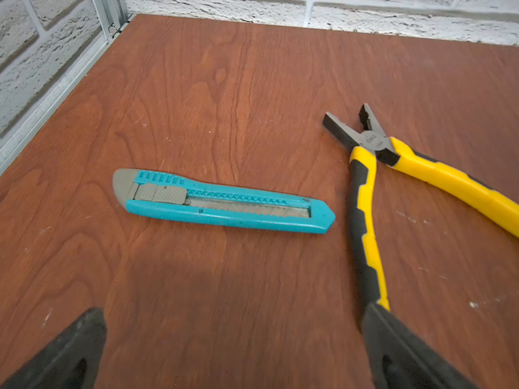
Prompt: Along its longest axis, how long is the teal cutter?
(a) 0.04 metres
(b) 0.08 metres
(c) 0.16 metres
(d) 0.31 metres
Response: c

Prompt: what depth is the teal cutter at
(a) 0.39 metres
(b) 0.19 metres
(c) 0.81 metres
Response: b

